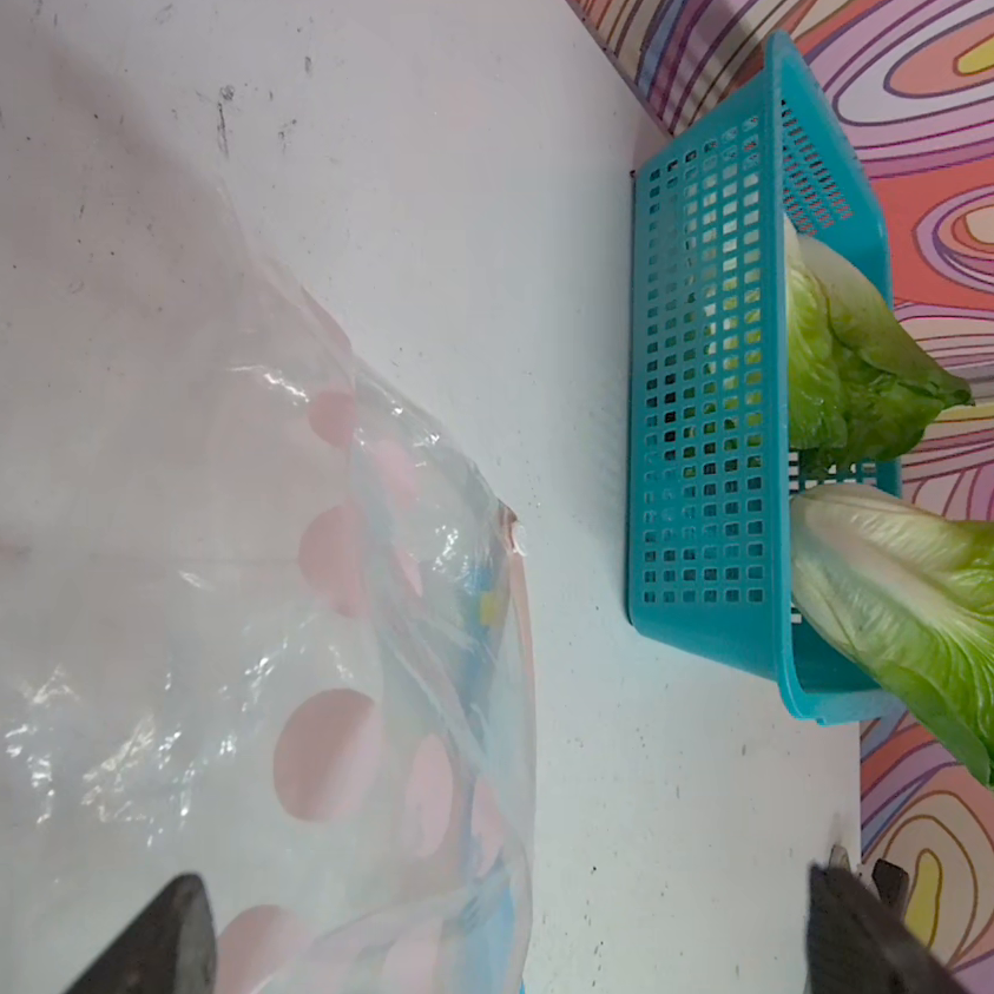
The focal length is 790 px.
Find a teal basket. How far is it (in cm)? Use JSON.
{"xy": [758, 168], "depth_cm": 42.8}
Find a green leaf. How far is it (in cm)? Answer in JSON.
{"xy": [987, 619], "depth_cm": 40.1}
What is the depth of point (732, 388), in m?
0.426
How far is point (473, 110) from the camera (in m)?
0.386
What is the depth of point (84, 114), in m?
0.233
